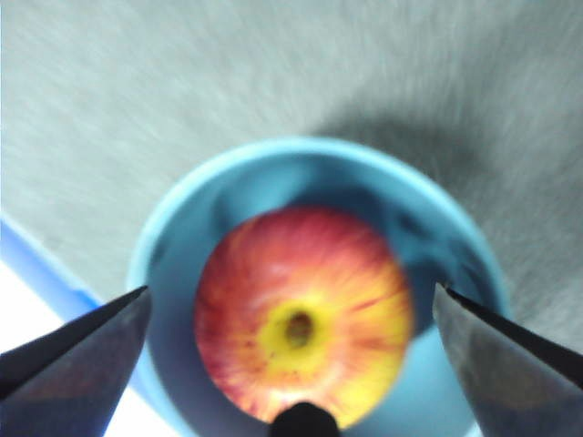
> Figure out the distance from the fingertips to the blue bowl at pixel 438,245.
5.2 cm
